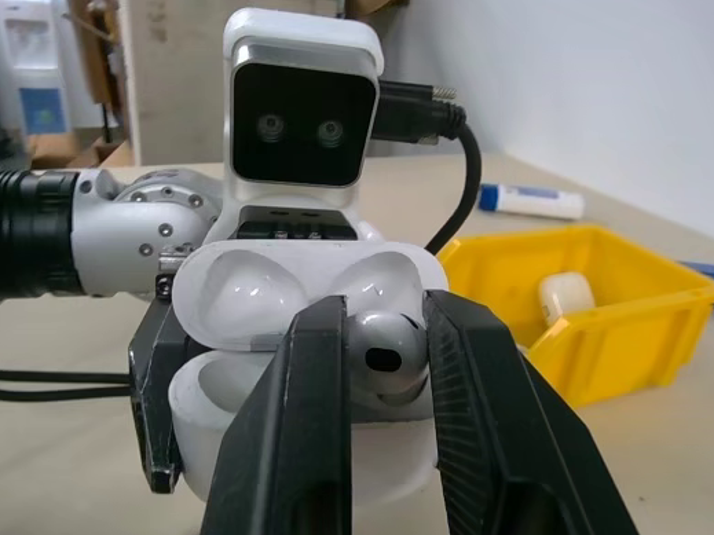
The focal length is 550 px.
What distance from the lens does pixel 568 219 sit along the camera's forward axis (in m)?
0.713

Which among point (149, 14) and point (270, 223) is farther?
point (149, 14)

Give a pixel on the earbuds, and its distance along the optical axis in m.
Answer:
(392, 345), 0.092 m

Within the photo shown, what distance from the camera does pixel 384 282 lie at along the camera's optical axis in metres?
0.116

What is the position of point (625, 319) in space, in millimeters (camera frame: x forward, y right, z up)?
(327, 166, -32)

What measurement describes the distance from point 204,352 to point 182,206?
5.31 inches

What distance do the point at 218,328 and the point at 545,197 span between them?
0.668m

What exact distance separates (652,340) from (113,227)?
0.333m

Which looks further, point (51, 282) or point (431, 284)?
point (51, 282)

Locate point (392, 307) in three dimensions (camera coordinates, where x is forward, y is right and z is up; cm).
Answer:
(11.0, 0.7, -0.8)

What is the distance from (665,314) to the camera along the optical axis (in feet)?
1.131

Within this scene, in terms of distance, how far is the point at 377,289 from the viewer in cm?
11.5

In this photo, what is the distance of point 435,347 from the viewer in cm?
8.6

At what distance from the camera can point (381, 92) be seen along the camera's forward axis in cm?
18.1

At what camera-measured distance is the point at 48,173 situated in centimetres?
23.9

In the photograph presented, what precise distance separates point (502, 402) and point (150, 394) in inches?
3.07

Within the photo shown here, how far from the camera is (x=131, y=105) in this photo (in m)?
1.144

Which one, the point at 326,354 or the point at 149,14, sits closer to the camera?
the point at 326,354

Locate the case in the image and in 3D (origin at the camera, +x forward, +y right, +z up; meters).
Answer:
(299, 411), at (0.063, -0.007, -0.017)
